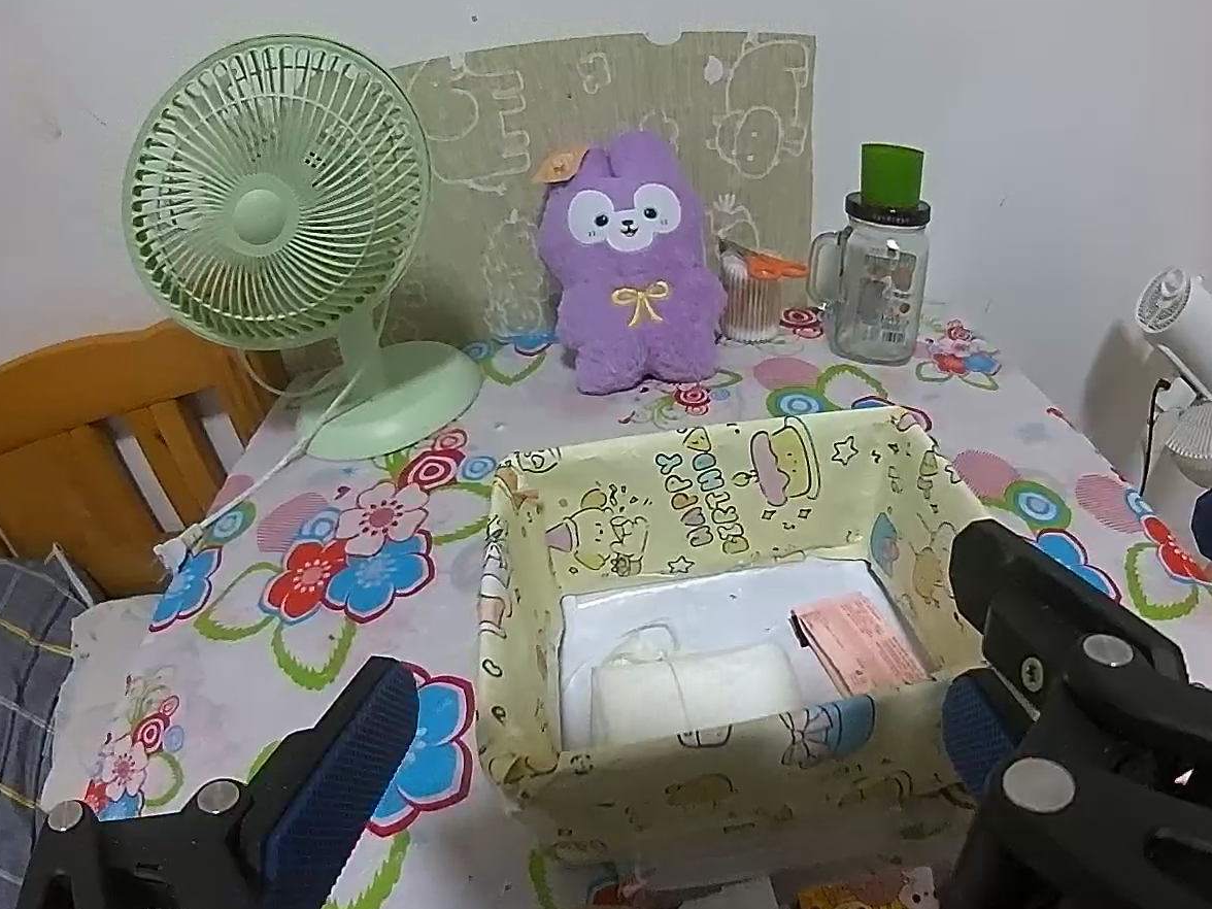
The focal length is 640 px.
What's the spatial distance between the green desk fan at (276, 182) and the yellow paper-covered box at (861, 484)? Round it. About 37 centimeters, straight-line.
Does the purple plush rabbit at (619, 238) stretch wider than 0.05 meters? yes
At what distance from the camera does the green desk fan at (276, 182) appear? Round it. 28 centimeters.
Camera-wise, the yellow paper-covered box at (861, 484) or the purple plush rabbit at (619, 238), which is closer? It looks like the yellow paper-covered box is nearer.
